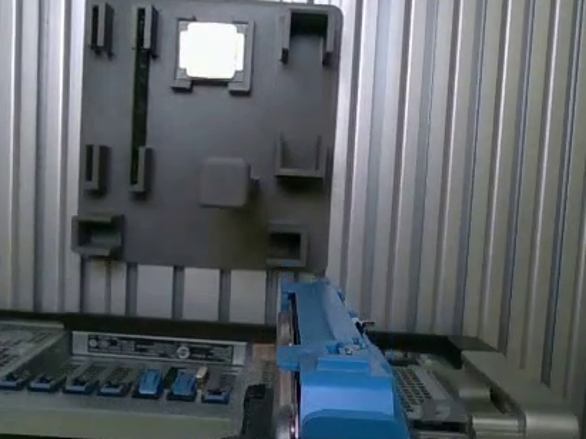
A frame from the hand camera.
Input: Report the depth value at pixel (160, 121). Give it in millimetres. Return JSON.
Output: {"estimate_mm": 450}
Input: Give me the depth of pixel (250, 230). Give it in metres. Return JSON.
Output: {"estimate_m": 0.460}
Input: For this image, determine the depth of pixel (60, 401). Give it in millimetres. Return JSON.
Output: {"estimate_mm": 306}
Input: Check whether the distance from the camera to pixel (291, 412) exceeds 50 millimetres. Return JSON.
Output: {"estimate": true}
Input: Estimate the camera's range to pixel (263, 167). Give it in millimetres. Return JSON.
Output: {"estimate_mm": 457}
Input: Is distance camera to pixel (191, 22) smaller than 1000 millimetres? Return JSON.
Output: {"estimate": true}
